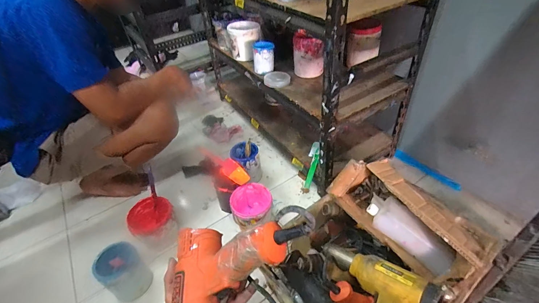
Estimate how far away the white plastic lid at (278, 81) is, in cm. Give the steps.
Opposite edges: (263, 79), (290, 79)
Real size ≈ 9.6 cm
Apparent size = 290 - 263 = 27 px
Focal length ≈ 270 px
Distance = focal length × real size / apparent size = 270 × 9.6 / 27 = 96.0 cm
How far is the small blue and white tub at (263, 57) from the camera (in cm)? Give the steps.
Opposite edges: (263, 40), (263, 75)
Real size ≈ 12.6 cm
Apparent size = 75 - 40 = 35 px
Distance = focal length × real size / apparent size = 270 × 12.6 / 35 = 97.2 cm
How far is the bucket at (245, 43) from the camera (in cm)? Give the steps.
Opposite edges: (244, 20), (244, 61)
Real size ≈ 16.4 cm
Apparent size = 61 - 20 = 41 px
Distance = focal length × real size / apparent size = 270 × 16.4 / 41 = 108.0 cm
